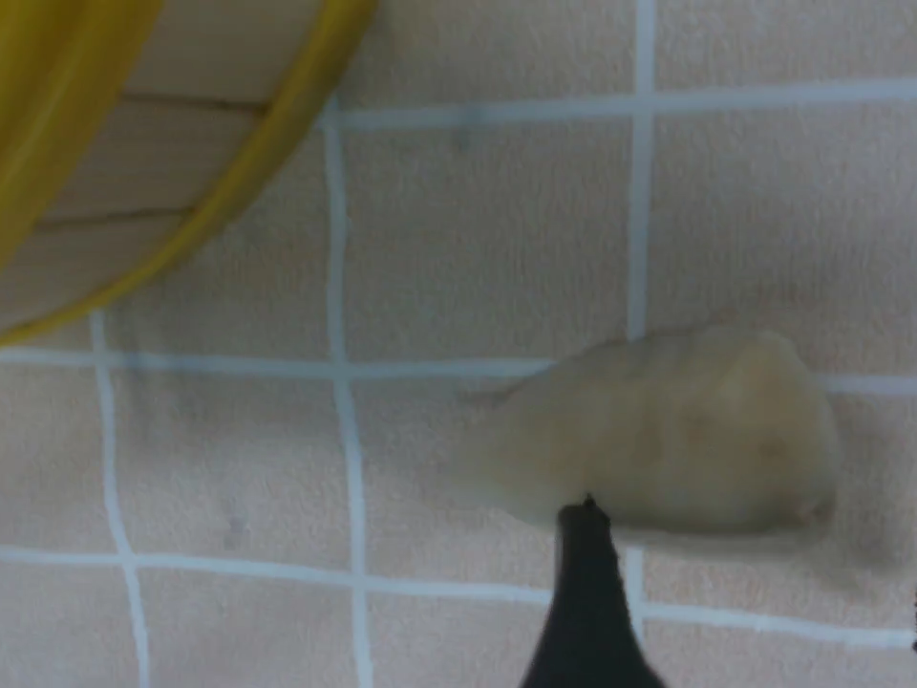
[request] Quick check: the cream dumpling wider than 5.5 cm?
[reply] no
[request] Report the longest visible dimension of the cream dumpling.
[reply] 5.6 cm
[request] Give me the depth of the steamer.
[reply] 10.7 cm
[request] From this vantage point, how far off is the cream dumpling?
[reply] 13.2 cm
